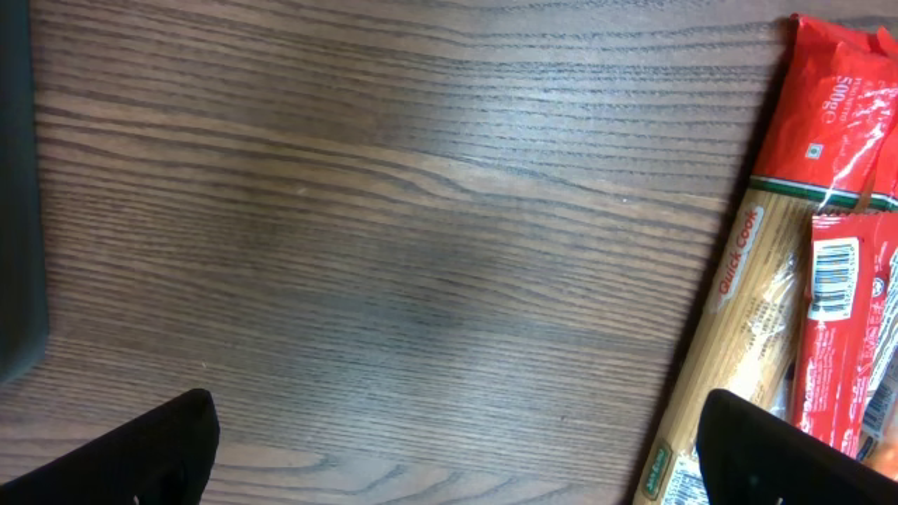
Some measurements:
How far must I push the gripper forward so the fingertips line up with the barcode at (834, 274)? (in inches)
3.3
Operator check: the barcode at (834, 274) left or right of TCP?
right
